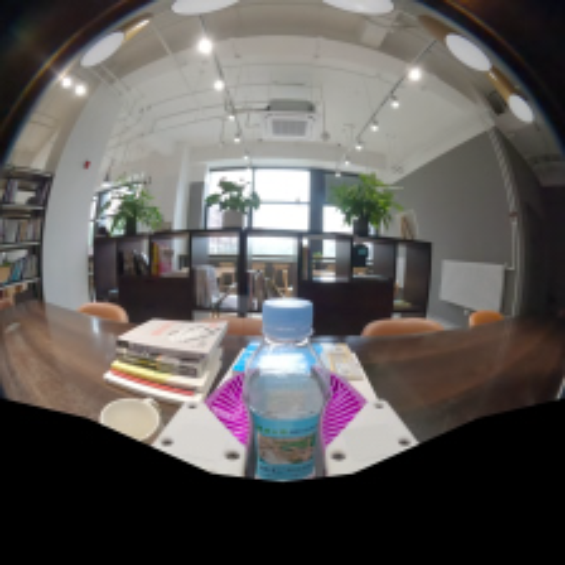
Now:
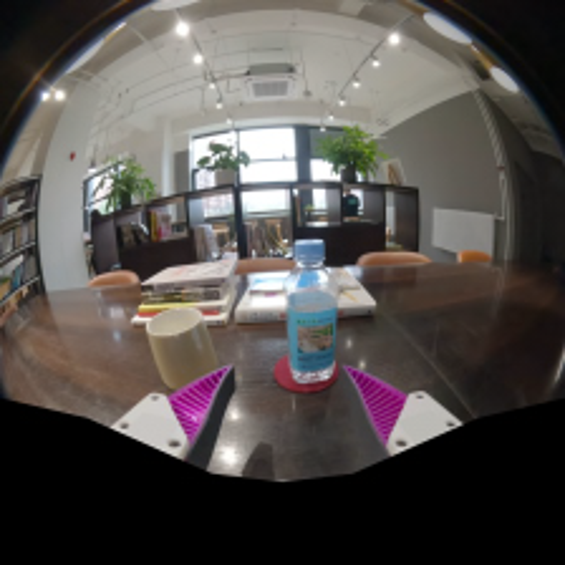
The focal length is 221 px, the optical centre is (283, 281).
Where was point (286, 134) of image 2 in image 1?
[301, 178]
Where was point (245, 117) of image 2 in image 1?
[263, 155]
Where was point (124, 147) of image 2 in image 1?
[142, 167]
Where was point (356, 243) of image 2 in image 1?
[363, 302]
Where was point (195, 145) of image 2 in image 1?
[211, 177]
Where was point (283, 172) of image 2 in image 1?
[296, 217]
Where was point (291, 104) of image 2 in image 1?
[309, 146]
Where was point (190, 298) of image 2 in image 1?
[164, 369]
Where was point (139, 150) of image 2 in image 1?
[156, 173]
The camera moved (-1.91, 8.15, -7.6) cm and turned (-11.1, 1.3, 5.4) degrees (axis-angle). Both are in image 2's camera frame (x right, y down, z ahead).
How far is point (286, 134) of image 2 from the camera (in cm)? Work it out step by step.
Match in image 1: (301, 178)
Lens distortion: too large to triangulate
Depth by eye: about 509.7 cm
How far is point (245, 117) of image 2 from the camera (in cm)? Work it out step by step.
Match in image 1: (263, 155)
Lens distortion: too large to triangulate
Depth by eye: about 446.8 cm
